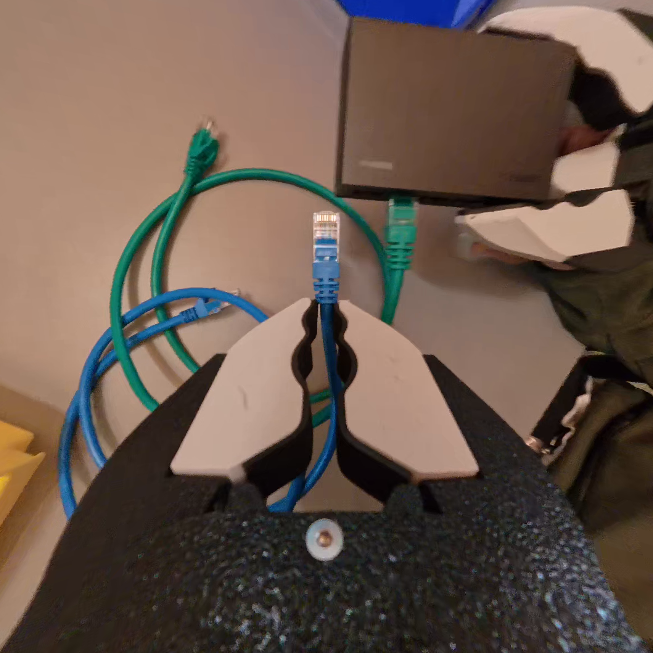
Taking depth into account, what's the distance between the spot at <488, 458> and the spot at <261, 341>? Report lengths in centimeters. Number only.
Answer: 7.0
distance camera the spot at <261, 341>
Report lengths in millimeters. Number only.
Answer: 100
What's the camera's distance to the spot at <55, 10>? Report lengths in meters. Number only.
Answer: 0.189
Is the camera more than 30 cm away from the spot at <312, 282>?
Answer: Nope.
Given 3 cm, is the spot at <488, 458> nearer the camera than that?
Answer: Nope.
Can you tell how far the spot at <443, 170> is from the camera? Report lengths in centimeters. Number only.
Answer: 11.5
